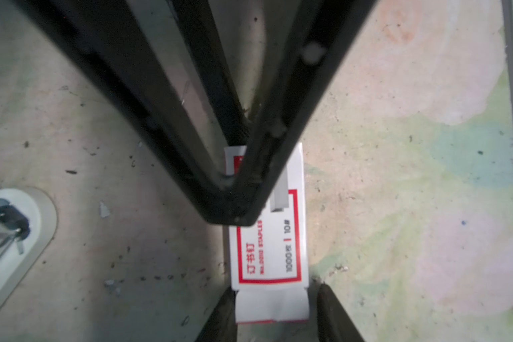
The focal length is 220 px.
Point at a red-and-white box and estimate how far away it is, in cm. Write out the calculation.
Position in the image: (269, 254)
Endpoints: (229, 235), (305, 231)
Size in pixels = √((305 - 229)² + (235 - 231)²) = 76 px
Physical size ≈ 3.1 cm
Distance = focal length × physical size / size in pixels = 220 × 3.1 / 76 = 9.0 cm
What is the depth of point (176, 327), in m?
0.098
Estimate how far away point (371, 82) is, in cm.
10.1
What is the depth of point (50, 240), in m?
0.097
